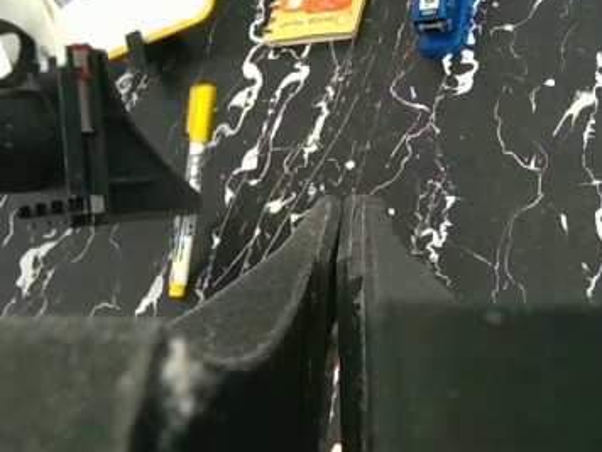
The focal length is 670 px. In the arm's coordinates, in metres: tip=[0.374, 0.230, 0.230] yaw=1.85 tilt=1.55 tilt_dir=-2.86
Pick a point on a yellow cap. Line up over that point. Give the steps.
Yellow cap: pixel (203, 93)
Spot straight below the gripper: (537, 432)
Gap right in the picture ≈ -0.175 m
Gap up in the picture ≈ 0.220 m
Picture right, in the arm's axes = (cos(yaw), sin(yaw)) = (cos(1.85), sin(1.85)) = (-0.276, 0.961)
Picture up, in the arm's axes = (-sin(yaw), cos(yaw)) = (-0.961, -0.276)
Move = gap right × picture right + gap up × picture up = -0.175 × (-0.276, 0.961) + 0.220 × (-0.961, -0.276) = (-0.163, -0.229) m
Goal = tip + move = (0.374, 0.230) + (-0.163, -0.229) = (0.211, 0.001) m
Distance to move = √((-0.163)² + (-0.229)²) = 0.281 m
Lined up already (within 0.02 m)? 0.281 ≥ 0.02, so no
